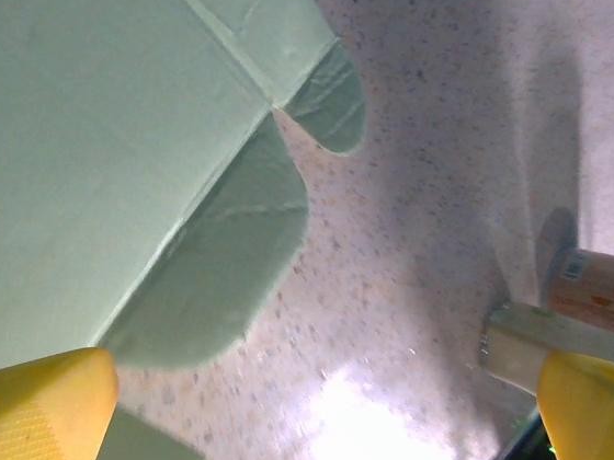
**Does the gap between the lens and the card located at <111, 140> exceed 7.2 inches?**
no

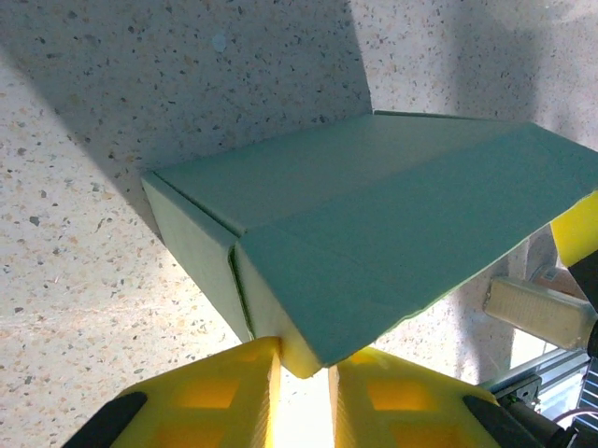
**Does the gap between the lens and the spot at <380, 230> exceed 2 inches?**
yes

